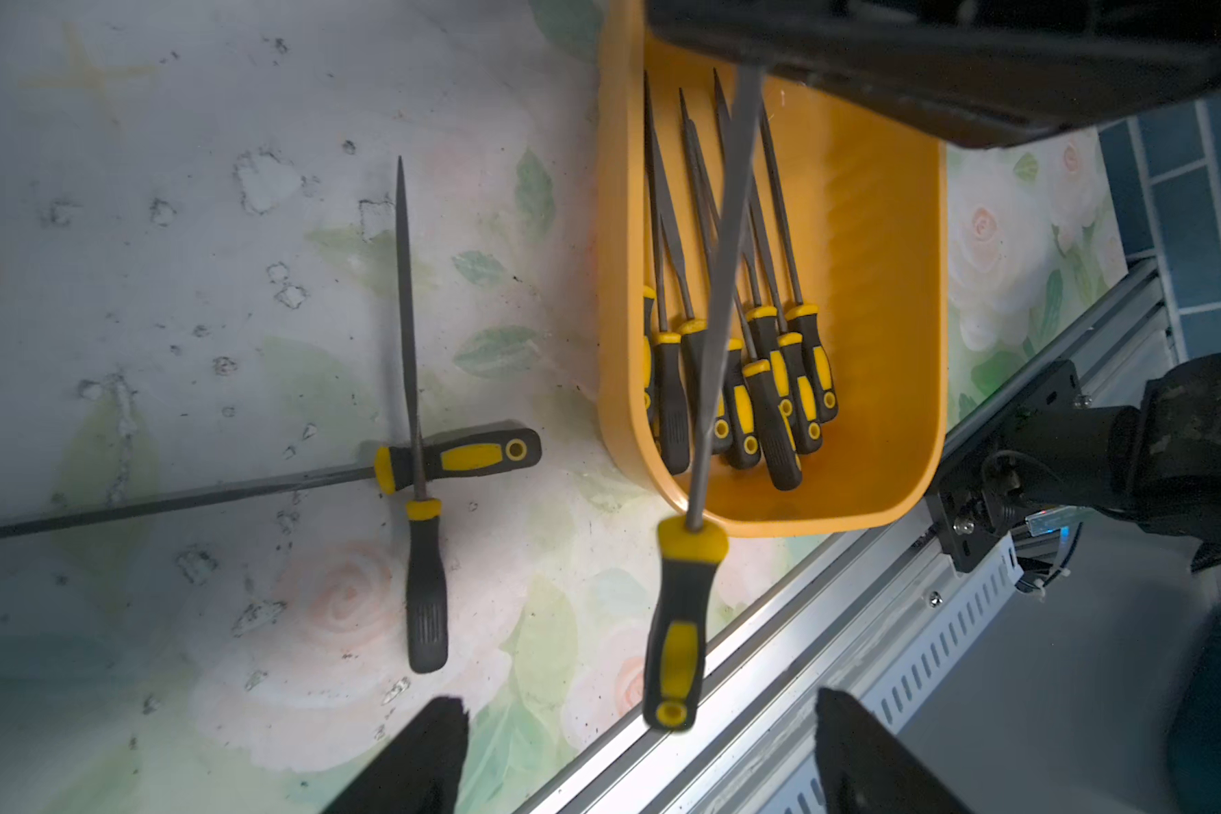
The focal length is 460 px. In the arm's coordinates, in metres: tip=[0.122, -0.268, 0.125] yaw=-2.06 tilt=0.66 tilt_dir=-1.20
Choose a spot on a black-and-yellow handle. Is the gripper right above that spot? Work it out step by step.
Black-and-yellow handle: pixel (427, 583)
Spot straight below the gripper: (522, 562)
Gap right in the image ≈ -0.038 m
Gap up in the image ≈ 0.000 m
Image right, in the arm's axes = (cos(yaw), sin(yaw)) = (cos(-2.06), sin(-2.06)) = (-0.470, -0.883)
Image up, in the arm's axes = (-sin(yaw), cos(yaw)) = (0.883, -0.470)
Move = gap right · image right + gap up · image up = -0.038 · (-0.470, -0.883) + 0.000 · (0.883, -0.470) = (0.018, 0.034) m
Goal = tip + move = (0.122, -0.268) + (0.018, 0.034) = (0.140, -0.234) m
Length of the move = √(0.018² + 0.034²) = 0.038 m
Lined up (within 0.02 m)? 0.038 ≥ 0.02, so no
